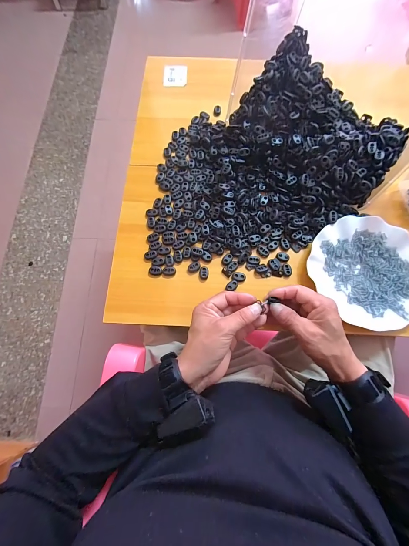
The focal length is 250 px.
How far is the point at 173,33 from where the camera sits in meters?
1.498

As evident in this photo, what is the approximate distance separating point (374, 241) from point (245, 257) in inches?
8.44

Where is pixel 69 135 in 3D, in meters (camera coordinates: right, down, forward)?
(-0.617, -0.629, 1.138)

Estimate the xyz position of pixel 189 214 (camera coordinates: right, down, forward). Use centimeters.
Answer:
(-2.7, -10.3, 43.8)

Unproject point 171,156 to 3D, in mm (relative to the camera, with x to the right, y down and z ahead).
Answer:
(-63, -222, 476)

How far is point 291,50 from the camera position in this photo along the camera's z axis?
1.371ft

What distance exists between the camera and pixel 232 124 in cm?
45.3

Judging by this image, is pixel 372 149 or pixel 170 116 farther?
pixel 170 116

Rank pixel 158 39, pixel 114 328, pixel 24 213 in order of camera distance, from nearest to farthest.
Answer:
pixel 114 328
pixel 24 213
pixel 158 39

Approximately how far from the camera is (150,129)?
493 mm

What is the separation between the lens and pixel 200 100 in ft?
1.713

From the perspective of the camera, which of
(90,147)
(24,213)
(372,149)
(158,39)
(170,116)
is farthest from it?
(158,39)

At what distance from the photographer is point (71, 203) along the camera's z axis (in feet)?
3.336

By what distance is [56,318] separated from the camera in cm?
87.4

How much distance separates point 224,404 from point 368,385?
0.178m

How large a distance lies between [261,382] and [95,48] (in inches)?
71.58

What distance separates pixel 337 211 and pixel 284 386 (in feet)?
0.984

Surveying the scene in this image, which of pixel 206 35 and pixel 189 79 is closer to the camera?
pixel 189 79

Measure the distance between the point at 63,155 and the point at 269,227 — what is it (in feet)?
3.611

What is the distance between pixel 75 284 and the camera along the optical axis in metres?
0.906

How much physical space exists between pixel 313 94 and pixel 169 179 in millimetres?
287

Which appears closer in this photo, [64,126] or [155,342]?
[155,342]

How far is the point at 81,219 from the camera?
1011 millimetres
